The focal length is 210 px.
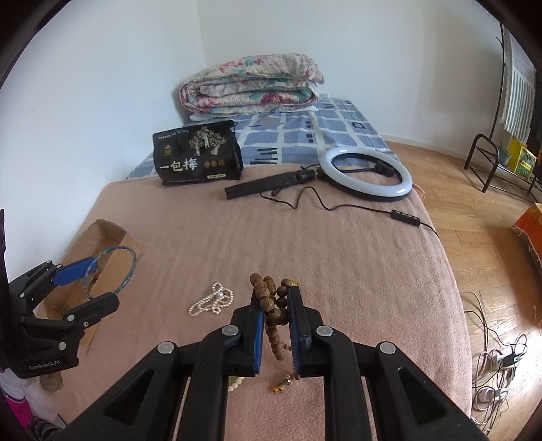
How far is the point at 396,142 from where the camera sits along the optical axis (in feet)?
4.464

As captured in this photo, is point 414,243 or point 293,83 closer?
point 414,243

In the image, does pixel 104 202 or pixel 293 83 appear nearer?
pixel 104 202

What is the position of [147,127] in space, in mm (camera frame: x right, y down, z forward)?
(-576, -499, 739)

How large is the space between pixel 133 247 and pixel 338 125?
879 millimetres

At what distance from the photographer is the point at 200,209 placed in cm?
44.8

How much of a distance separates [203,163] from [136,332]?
1.334 feet

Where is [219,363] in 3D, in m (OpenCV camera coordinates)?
(-0.017, 0.042, 0.058)

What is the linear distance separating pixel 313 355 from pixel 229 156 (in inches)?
18.71

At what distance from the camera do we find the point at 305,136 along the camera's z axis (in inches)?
27.79

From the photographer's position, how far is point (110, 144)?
55.8 cm

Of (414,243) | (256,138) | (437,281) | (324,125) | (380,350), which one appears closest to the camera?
(380,350)

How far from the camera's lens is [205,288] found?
314 mm

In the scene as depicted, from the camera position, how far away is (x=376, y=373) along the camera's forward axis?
0.055 meters

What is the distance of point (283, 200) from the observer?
441mm

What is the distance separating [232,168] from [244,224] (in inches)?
6.59

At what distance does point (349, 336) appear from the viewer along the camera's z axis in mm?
245

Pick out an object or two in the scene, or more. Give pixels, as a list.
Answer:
- brown wooden bead necklace [272, 315]
